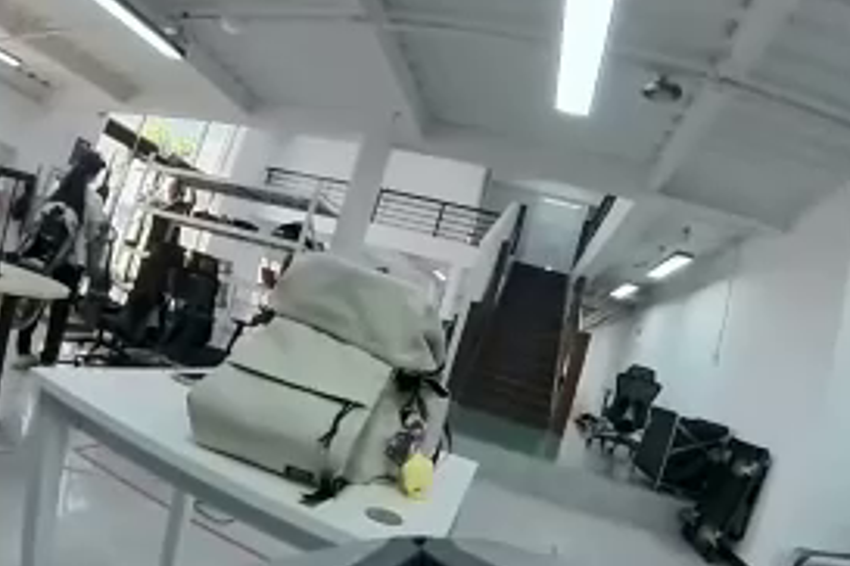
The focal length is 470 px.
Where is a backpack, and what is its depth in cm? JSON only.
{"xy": [328, 393], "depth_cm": 69.9}
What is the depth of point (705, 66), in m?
2.191
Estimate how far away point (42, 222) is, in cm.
256.5
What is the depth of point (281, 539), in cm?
62.5
